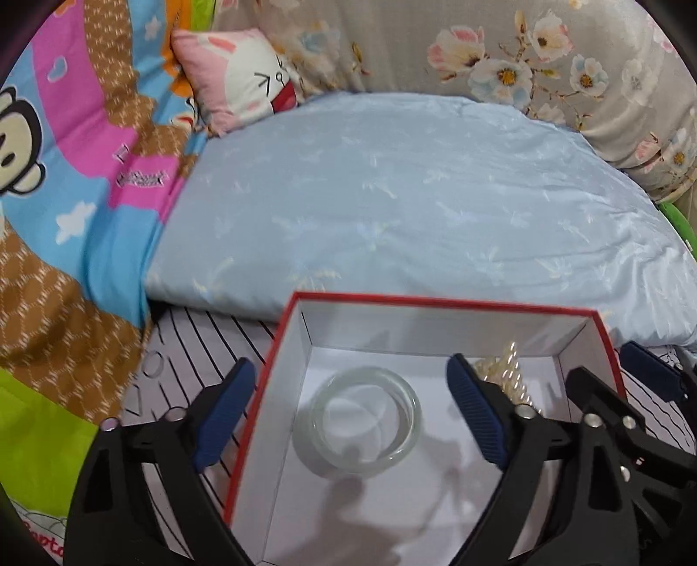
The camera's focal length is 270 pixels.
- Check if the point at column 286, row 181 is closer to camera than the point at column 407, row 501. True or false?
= False
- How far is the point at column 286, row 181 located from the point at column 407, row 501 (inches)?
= 13.8
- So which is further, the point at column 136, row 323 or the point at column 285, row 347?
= point at column 136, row 323
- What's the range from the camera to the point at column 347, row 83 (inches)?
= 27.3
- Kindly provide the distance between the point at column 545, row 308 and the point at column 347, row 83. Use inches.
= 34.2
